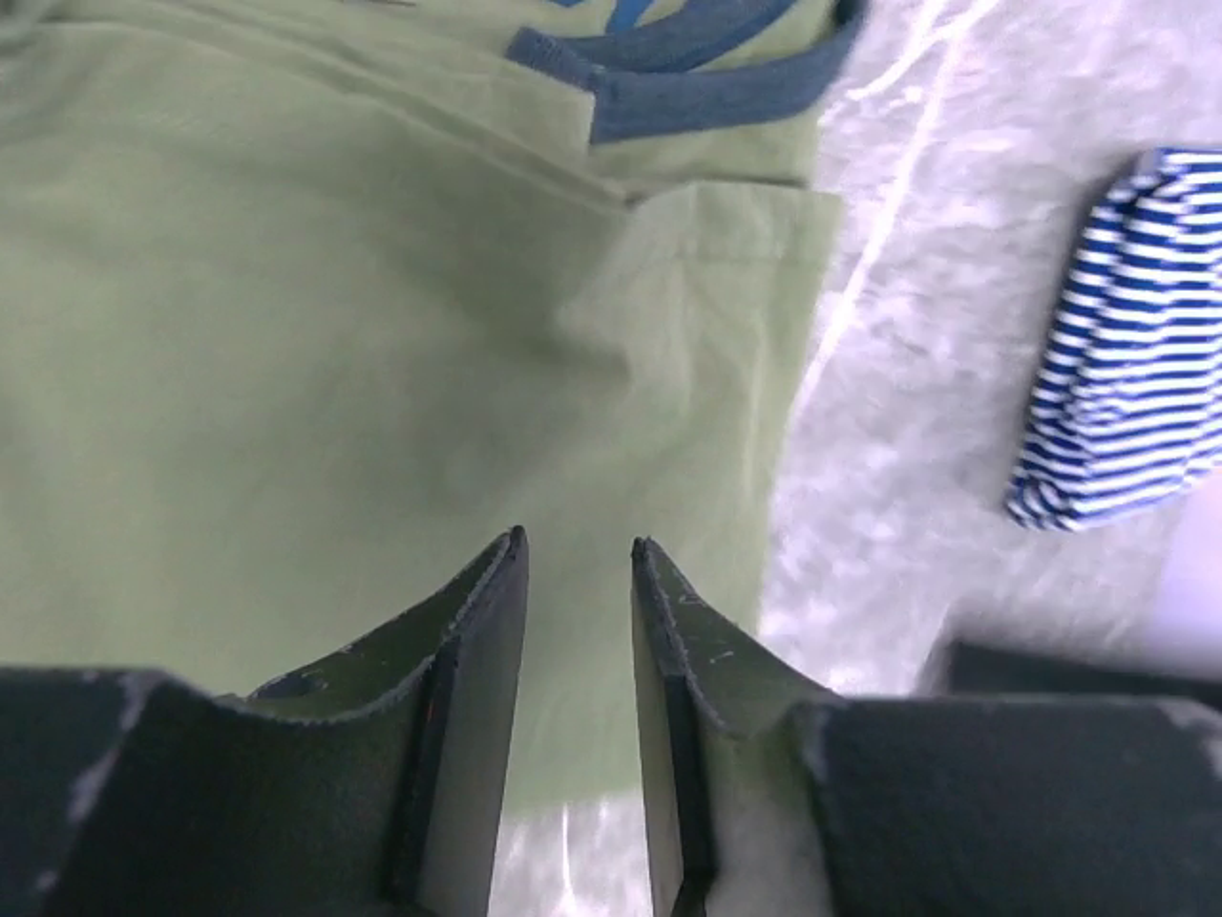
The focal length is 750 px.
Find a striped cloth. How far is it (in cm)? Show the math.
Pixel: (1127, 405)
Opposite edges: (1114, 186), (1114, 518)
Size in the image = 518 - 186 = 332 px
True size ≈ 16.8 cm
Depth = focal length * true size / size in the image = 750 * 16.8 / 332 = 38.0 cm
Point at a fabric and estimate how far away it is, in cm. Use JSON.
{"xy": [333, 335], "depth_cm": 18.8}
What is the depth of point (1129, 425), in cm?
37.9
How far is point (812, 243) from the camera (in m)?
0.264
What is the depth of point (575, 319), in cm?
22.4
